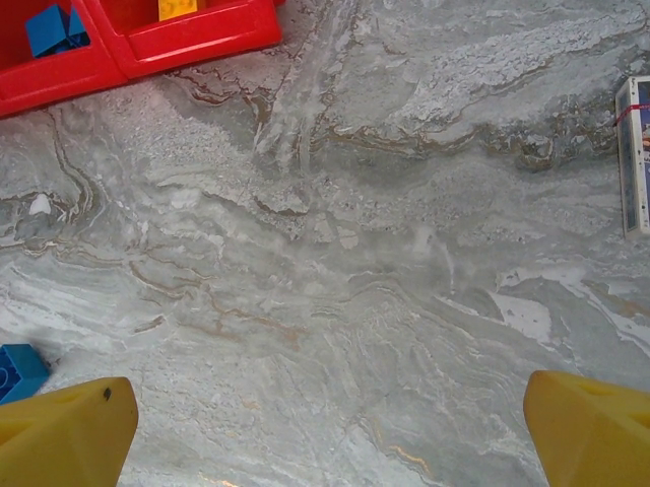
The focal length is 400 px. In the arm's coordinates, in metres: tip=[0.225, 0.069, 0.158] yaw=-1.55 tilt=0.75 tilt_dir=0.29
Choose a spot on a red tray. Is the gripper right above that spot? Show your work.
Red tray: pixel (33, 81)
Going straight down, the gripper lands at: (391, 371)
Offset right in the image ≈ -0.250 m
Offset up in the image ≈ 0.212 m
Image right, in the arm's axes = (cos(yaw), sin(yaw)) = (cos(-1.55), sin(-1.55)) = (0.021, -1.000)
Image up, in the arm's axes = (-sin(yaw), cos(yaw)) = (1.000, 0.021)
Move = offset right × image right + offset up × image up = -0.250 × (0.021, -1.000) + 0.212 × (1.000, 0.021) = (0.207, 0.254) m
Target = tip + move = (0.225, 0.069) + (0.207, 0.254) = (0.432, 0.323) m
Distance to move = √(0.207² + 0.254²) = 0.328 m
Lined up (within 0.02 m)? 0.328 ≥ 0.02, so no
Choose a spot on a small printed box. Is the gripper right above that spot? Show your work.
Small printed box: pixel (633, 96)
Going straight down, the gripper lands at: (391, 371)
Offset right in the image ≈ 0.142 m
Offset up in the image ≈ 0.141 m
Image right, in the arm's axes = (cos(yaw), sin(yaw)) = (cos(-1.55), sin(-1.55)) = (0.021, -1.000)
Image up, in the arm's axes = (-sin(yaw), cos(yaw)) = (1.000, 0.021)
Move = offset right × image right + offset up × image up = 0.142 × (0.021, -1.000) + 0.141 × (1.000, 0.021) = (0.144, -0.139) m
Target = tip + move = (0.225, 0.069) + (0.144, -0.139) = (0.369, -0.070) m
Distance to move = √(0.144² + (-0.139)²) = 0.200 m
Lined up (within 0.02 m)? 0.200 ≥ 0.02, so no
